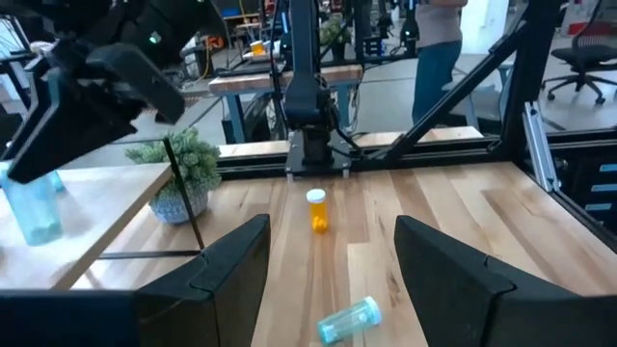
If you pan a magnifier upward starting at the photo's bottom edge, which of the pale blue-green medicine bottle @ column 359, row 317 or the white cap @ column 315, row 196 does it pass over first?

the pale blue-green medicine bottle

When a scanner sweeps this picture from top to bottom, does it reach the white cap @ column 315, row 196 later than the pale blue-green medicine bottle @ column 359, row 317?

no

